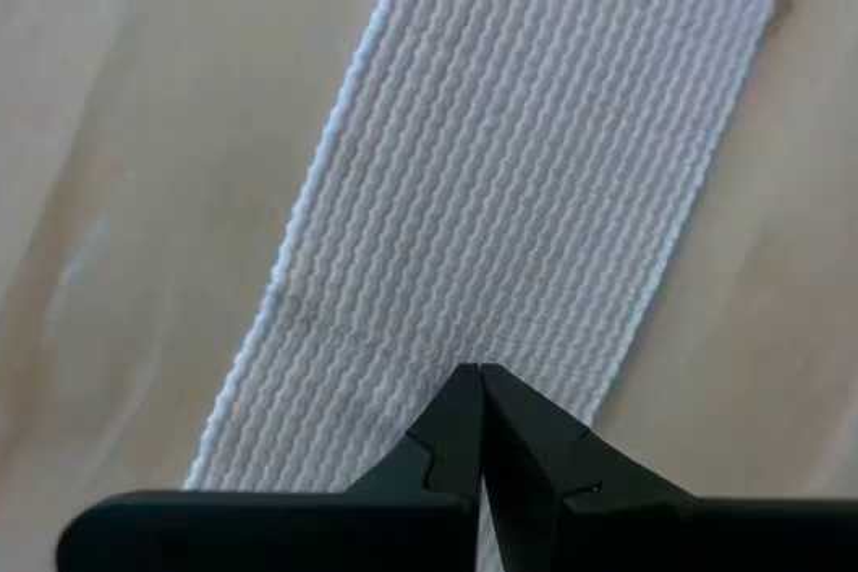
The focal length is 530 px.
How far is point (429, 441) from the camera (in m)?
0.070
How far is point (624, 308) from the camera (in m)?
0.103
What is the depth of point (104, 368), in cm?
9.3
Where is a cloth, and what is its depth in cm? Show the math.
Position in the image: (520, 138)
Opposite edges: (308, 175), (643, 309)
Size in the image = √((643 − 308)² + (309 − 175)²) = 361 px
True size ≈ 6.9 cm
Distance = focal length × true size ÷ size in the image = 530 × 6.9 ÷ 361 = 10.1 cm
